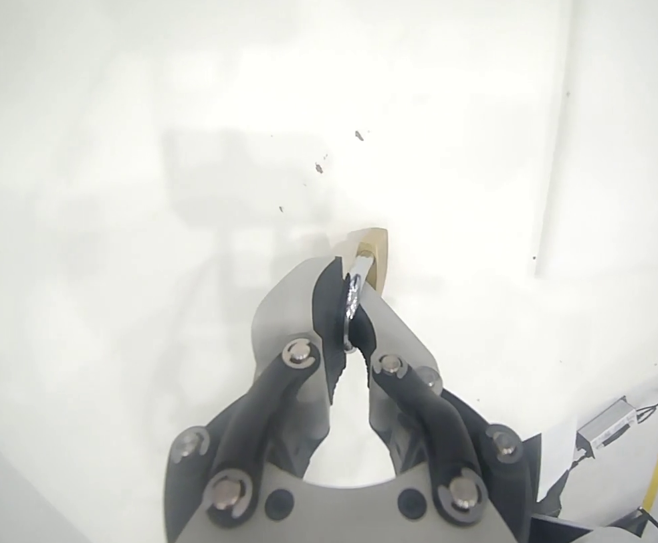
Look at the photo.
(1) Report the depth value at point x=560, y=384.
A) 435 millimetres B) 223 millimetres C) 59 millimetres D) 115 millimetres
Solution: B
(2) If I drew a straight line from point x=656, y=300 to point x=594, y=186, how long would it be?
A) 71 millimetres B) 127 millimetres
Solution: B
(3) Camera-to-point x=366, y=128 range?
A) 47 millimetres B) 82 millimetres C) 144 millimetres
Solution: C
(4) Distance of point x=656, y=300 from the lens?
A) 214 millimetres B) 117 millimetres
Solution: A
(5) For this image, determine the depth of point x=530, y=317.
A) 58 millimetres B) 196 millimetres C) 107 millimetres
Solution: B
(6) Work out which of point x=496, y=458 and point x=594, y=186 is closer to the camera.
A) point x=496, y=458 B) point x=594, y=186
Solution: A
